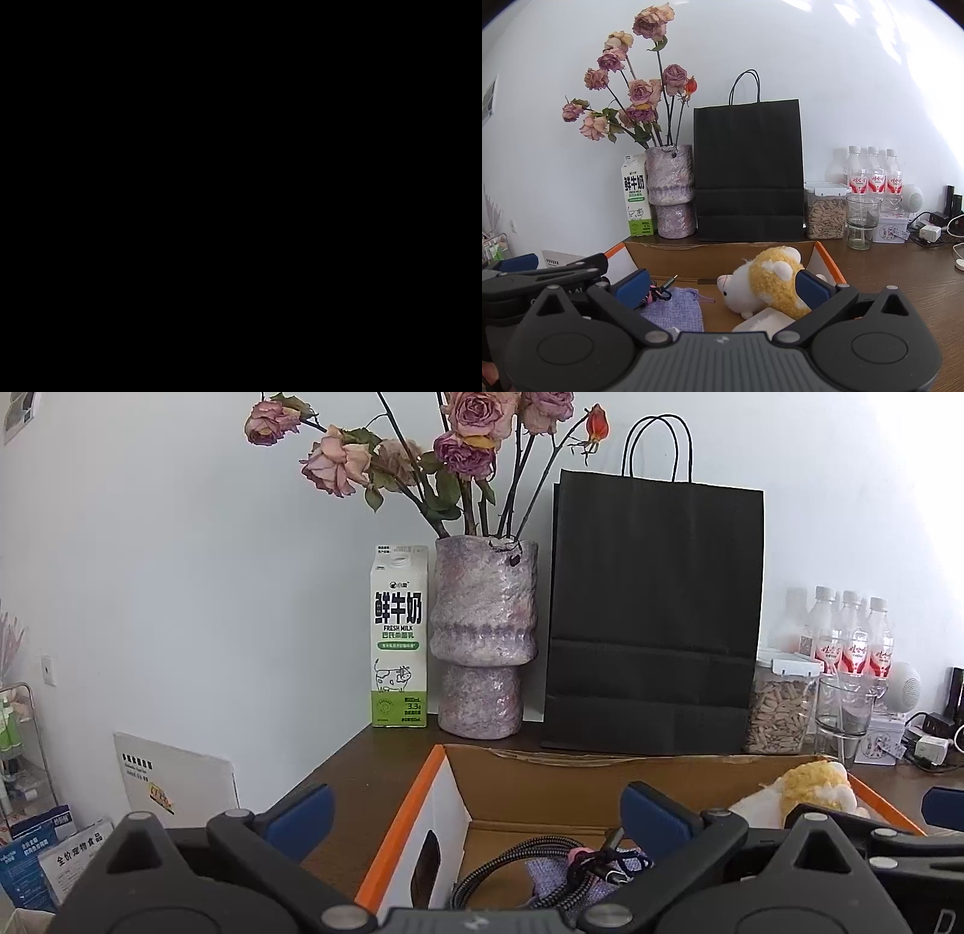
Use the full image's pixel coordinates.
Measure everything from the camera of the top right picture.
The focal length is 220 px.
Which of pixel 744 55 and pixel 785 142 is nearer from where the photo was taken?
pixel 785 142

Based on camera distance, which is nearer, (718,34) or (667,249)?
(667,249)

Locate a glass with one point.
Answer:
(861, 222)

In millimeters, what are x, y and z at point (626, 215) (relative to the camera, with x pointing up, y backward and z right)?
(8, -728, -336)

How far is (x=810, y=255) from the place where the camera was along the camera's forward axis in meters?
0.328

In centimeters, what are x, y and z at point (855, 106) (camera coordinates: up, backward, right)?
(30.7, -48.3, 36.3)

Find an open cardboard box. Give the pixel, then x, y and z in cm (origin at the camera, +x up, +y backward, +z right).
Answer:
(723,259), at (-6.7, -35.1, 0.0)

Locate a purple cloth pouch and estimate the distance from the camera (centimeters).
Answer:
[677, 307], 25.4 centimeters

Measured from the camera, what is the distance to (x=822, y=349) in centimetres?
4.7

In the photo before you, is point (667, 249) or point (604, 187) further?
point (604, 187)

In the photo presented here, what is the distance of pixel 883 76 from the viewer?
1.411 feet

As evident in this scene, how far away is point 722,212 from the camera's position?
1.752ft

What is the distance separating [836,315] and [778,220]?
1.483 ft

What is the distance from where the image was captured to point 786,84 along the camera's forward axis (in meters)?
0.510

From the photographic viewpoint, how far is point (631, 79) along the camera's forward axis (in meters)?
0.584

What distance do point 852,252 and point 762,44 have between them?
1.936 ft

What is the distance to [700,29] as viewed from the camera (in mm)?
498

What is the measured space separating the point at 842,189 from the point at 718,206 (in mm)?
295

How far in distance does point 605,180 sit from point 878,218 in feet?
2.731

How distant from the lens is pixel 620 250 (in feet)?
1.167
